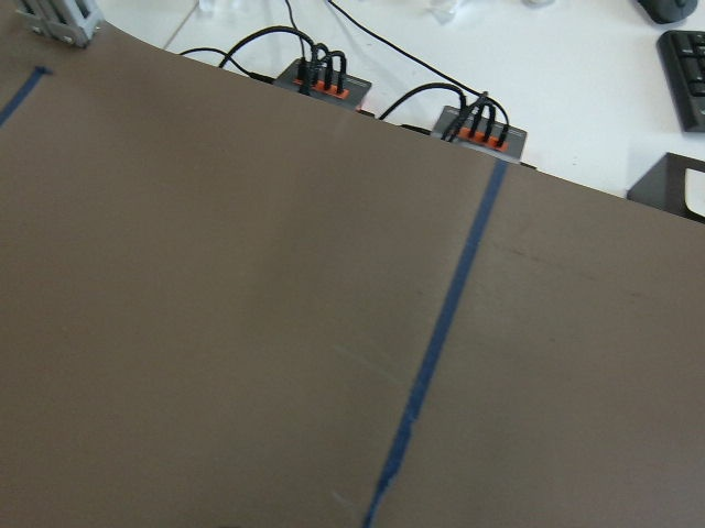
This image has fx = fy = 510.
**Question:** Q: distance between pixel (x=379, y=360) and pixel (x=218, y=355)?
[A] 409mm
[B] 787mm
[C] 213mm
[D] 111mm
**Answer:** D

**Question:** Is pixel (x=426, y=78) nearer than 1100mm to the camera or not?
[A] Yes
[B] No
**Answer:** A

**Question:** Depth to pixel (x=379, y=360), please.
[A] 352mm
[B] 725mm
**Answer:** A

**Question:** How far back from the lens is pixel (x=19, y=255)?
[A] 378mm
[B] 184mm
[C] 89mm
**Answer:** A

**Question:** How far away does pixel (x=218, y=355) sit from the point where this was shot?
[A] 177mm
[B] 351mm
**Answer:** B

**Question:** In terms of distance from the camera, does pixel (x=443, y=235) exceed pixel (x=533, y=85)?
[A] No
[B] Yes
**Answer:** A

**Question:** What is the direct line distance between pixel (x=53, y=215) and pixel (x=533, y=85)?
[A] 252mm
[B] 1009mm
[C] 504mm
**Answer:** C

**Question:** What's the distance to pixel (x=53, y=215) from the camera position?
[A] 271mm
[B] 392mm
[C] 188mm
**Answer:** B

